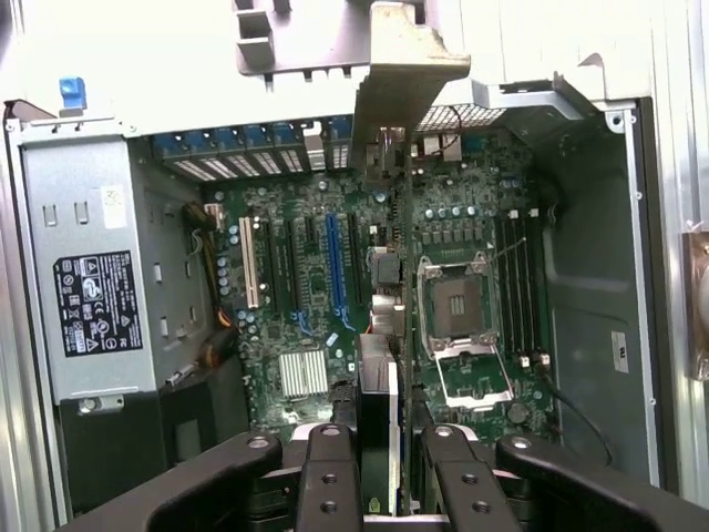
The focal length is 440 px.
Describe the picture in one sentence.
A black gripper holds a thin part upright above the green circuit board of an open computer case, with a grey metal power supply box on the left.

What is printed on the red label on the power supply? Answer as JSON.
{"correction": "The label is black, not red", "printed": "white symbols and text"}

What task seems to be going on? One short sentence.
A robot gripper seems to be holding a card-like part over an open computer, perhaps to install or remove it.

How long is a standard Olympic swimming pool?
50 metres

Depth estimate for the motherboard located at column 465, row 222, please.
About 429 mm.

